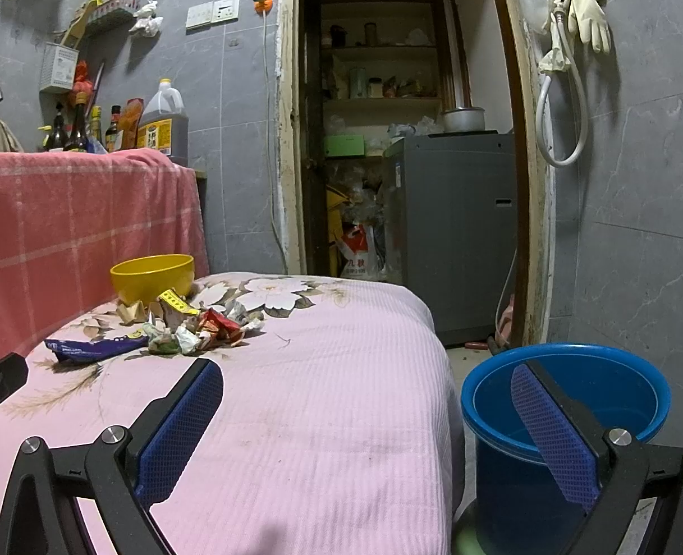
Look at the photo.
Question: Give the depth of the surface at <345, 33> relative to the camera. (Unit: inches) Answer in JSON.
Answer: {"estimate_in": 73.4}

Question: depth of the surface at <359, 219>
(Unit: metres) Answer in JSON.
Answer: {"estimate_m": 1.848}

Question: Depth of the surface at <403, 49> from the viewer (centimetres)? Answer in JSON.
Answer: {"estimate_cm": 182.4}

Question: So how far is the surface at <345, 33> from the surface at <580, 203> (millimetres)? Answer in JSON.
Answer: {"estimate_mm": 1874}

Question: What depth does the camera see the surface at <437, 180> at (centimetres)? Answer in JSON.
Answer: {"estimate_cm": 118.9}

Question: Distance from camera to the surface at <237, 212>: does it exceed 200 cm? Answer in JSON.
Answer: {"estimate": false}

